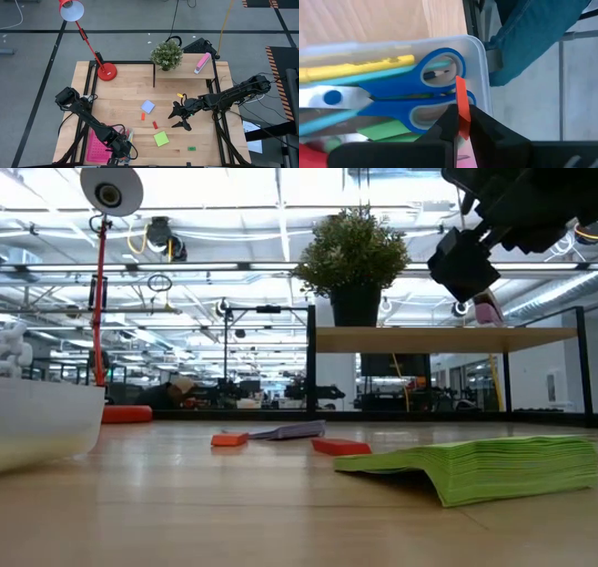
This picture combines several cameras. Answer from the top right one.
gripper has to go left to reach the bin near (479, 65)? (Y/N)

N

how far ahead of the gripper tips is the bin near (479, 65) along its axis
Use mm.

42 mm

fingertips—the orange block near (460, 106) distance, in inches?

0.5 in

